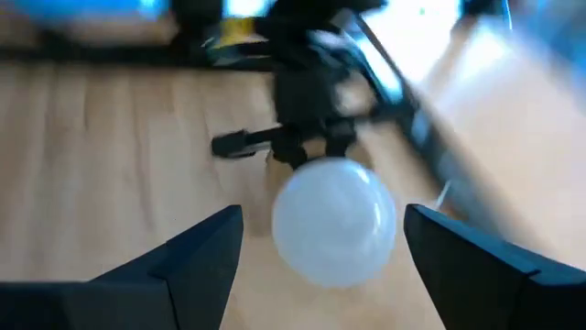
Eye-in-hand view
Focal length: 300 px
The surface at [52, 125] or the surface at [412, 70], which one's closer? Return JSON.
Answer:
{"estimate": "surface at [52, 125]"}
which one closer to camera, the surface at [189, 83] or the surface at [37, 272]? Return JSON.
Answer:
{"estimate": "surface at [37, 272]"}
Depth reading at the surface at [75, 103]? Give it in m. Return JSON.
Answer:
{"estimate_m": 0.438}
Camera-to-surface at [202, 97] range? Give it in m. Return JSON.
Answer:
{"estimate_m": 0.517}
